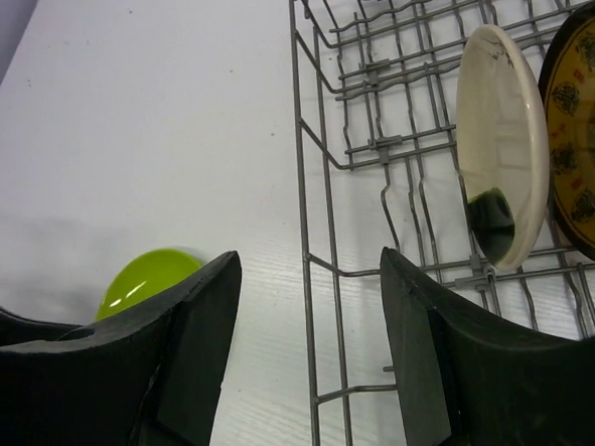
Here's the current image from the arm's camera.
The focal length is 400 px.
### To drag the brown gold-patterned plate seen at (x=591, y=79) toward the middle of the image, which side of it do you hold, right or left?
Left

### If the photo were mistakenly rotated 180 degrees and then flipped left-to-right, which side of centre would the round lime green plate seen at (x=157, y=270) be on, right or left?
Left

